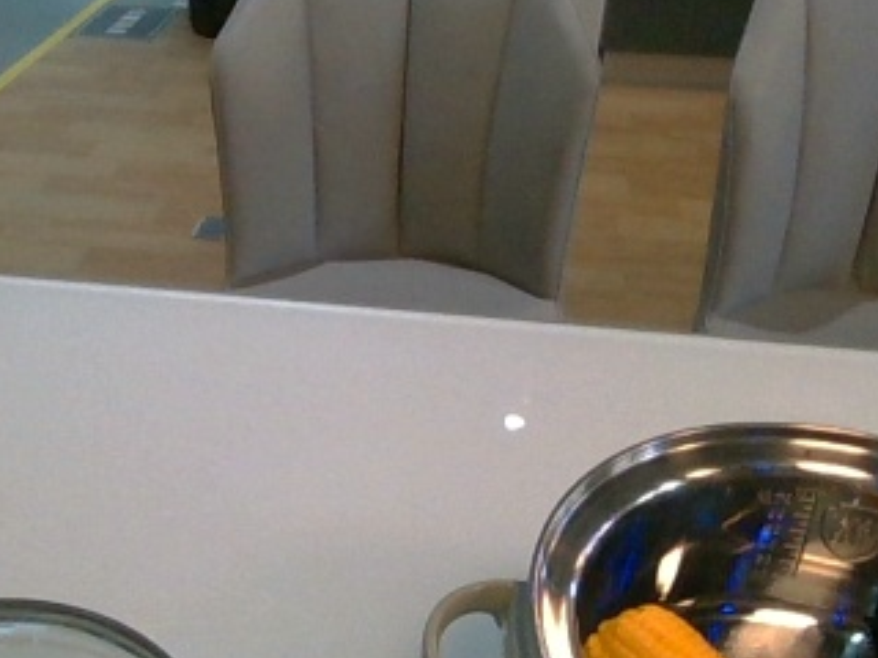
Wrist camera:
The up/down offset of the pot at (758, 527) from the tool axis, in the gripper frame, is 0.234 meters down.
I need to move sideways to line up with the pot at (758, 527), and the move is 0.181 meters to the right.
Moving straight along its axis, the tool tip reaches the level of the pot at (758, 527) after 0.294 meters.
